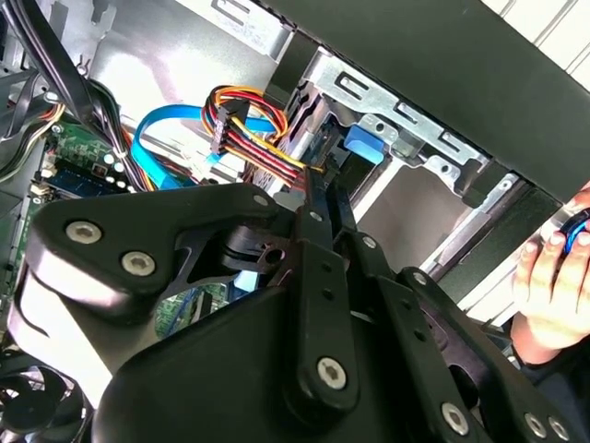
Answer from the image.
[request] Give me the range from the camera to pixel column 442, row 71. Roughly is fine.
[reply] 12cm.
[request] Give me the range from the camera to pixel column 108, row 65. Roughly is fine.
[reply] 28cm.
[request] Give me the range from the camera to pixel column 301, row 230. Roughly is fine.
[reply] 12cm.
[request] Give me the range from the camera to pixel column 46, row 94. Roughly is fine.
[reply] 24cm.
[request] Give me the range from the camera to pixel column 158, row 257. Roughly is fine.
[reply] 8cm.
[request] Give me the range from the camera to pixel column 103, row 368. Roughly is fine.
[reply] 7cm.
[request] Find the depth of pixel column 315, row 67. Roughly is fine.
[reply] 12cm.
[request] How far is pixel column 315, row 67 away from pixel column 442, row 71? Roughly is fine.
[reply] 4cm.
